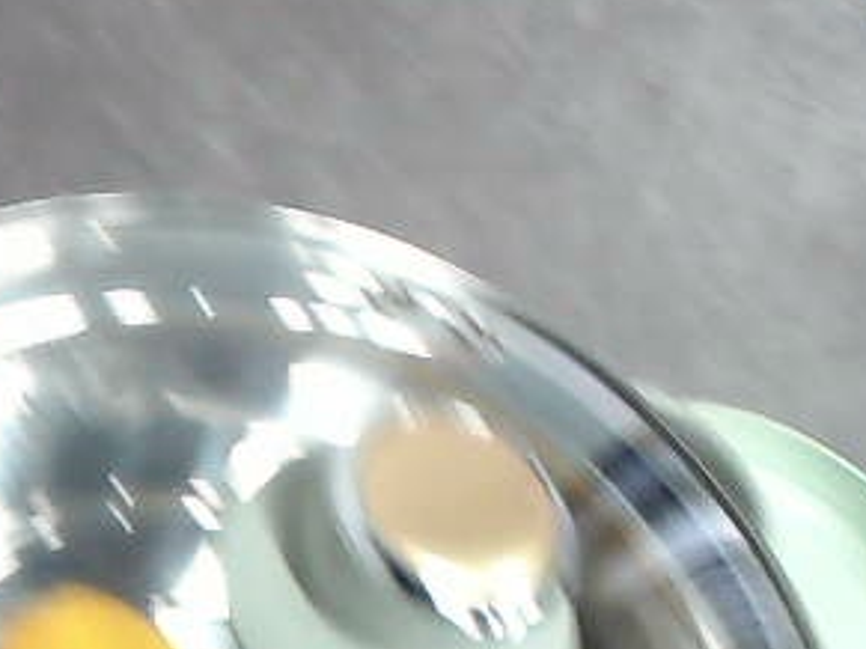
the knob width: 0.041 m
